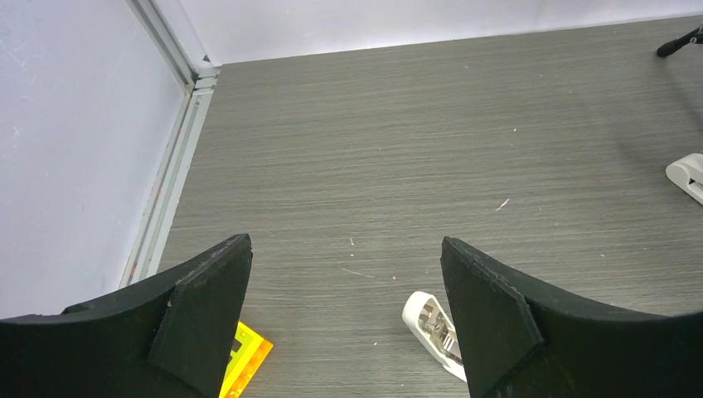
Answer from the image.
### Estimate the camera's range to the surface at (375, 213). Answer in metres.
Approx. 0.444 meters

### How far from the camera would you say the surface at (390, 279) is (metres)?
Approx. 0.397 meters

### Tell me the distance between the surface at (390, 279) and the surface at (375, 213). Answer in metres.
Approx. 0.087 meters

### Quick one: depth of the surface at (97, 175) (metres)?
Approx. 0.464 meters

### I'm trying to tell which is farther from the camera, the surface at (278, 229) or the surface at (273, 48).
The surface at (273, 48)

